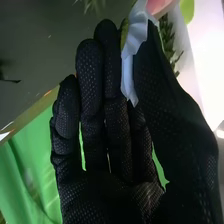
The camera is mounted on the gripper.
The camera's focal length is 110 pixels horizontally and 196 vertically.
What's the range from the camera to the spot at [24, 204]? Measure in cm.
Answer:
About 113 cm.
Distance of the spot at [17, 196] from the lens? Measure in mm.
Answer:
About 1118 mm.
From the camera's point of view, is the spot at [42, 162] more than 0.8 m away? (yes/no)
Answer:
Yes.
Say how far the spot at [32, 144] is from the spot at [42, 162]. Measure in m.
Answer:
About 0.14 m.
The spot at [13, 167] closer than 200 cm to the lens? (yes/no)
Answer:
Yes.
